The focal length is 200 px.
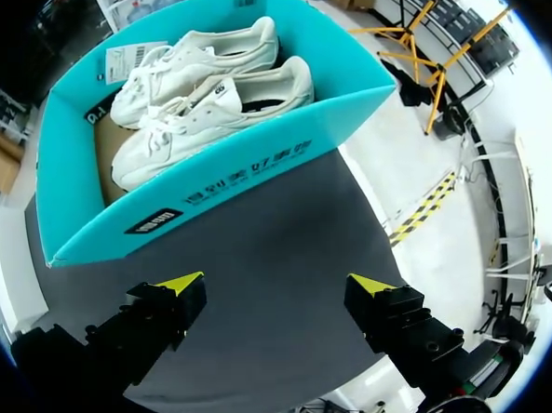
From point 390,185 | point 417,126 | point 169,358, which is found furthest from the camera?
point 417,126

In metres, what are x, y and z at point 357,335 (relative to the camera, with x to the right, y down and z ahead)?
(0.138, 0.218, 0.260)

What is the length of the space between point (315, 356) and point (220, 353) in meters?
0.152

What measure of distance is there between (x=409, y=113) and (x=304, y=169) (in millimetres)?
1638

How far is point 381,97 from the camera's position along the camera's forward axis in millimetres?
155

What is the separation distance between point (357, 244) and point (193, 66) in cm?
34.2

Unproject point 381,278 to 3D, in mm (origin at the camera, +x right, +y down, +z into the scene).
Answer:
(173, 119, 276)

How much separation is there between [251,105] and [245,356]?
370 millimetres

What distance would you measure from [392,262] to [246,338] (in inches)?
10.38

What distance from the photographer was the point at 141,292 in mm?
63

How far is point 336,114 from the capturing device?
0.158 m

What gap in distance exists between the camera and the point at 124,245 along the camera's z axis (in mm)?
187

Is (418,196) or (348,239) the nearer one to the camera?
(348,239)

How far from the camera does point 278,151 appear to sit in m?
0.182

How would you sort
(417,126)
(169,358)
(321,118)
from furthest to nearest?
(417,126)
(169,358)
(321,118)

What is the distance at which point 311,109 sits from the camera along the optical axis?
0.128m

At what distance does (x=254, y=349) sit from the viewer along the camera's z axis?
24.2cm

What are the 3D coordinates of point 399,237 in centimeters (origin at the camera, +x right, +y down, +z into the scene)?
(82.0, 20.6, 111.3)

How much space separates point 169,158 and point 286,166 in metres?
0.144

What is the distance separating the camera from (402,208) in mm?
1139

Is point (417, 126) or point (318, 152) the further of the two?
point (417, 126)

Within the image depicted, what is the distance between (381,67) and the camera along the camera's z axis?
5.65 inches

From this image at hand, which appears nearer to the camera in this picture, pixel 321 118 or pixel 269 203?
pixel 321 118
